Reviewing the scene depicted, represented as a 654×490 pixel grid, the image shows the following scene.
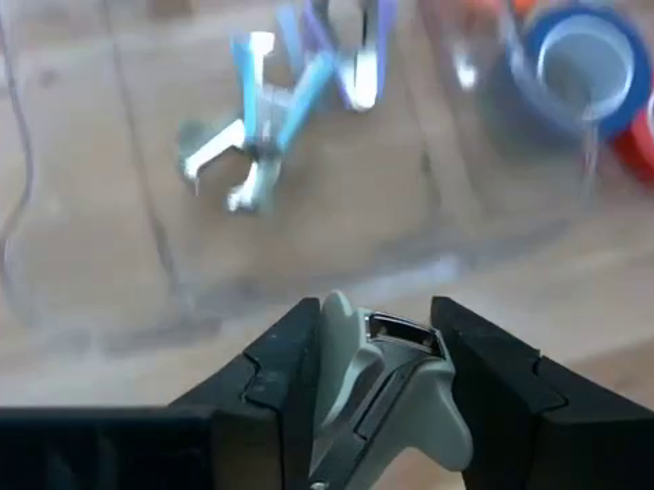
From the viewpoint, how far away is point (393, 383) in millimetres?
88

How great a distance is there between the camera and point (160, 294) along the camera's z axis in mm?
219

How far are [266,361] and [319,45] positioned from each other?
0.205 metres

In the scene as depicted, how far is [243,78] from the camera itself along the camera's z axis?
0.201 metres

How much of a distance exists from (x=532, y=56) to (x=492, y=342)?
15.6cm

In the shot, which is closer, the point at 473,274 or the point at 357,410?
the point at 357,410

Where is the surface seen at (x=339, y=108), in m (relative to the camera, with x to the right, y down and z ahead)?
(0.007, -0.073, 0.234)

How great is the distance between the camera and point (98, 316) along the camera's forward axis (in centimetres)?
21.6

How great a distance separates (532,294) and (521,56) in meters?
0.118

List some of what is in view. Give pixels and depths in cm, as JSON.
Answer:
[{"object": "pale grey-green staple remover", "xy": [386, 388], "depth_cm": 8.8}]

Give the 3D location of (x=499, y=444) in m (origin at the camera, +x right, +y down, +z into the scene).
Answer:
(0.028, 0.032, 0.069)

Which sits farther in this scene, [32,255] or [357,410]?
[32,255]

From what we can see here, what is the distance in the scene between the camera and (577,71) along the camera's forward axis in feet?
0.642

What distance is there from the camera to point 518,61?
18.8 cm

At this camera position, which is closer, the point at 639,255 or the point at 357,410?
the point at 357,410

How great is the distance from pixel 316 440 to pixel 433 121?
7.47 inches

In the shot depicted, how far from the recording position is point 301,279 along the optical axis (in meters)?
0.224

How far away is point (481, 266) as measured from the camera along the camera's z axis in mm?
230
